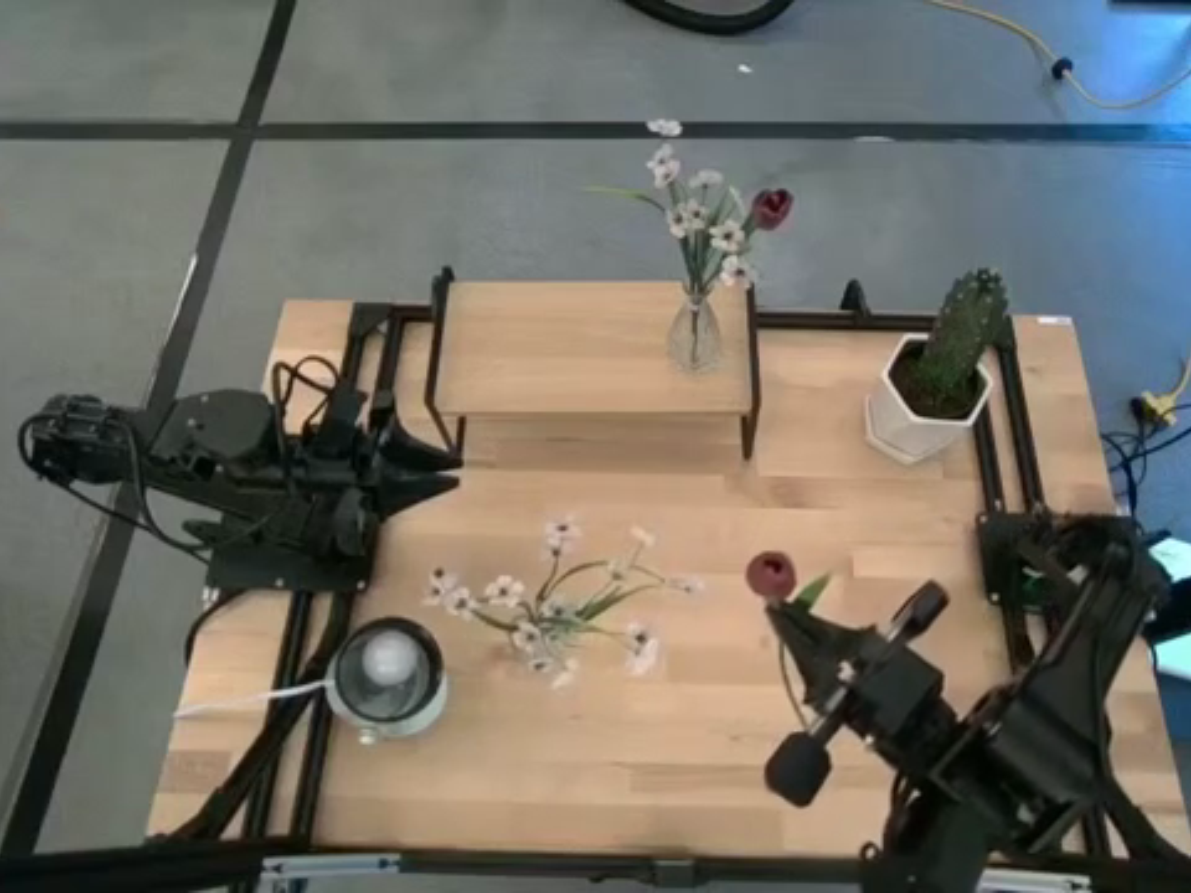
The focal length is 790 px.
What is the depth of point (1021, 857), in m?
0.484
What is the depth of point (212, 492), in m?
0.896
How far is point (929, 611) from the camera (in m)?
0.566
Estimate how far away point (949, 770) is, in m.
0.507
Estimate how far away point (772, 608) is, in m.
0.592
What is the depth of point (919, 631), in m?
0.573
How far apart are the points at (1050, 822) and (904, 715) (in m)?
0.111
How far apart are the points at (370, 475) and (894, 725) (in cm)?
49.3
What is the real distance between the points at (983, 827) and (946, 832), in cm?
2.4
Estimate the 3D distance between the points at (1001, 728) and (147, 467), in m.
0.890
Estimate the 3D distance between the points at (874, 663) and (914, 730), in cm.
5.3
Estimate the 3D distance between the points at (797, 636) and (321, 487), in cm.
45.4
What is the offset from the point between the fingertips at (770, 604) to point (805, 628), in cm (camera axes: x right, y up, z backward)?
2.5, -1.7, 0.9
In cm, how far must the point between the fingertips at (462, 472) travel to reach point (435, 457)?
3.2
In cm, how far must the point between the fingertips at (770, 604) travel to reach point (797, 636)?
3.3
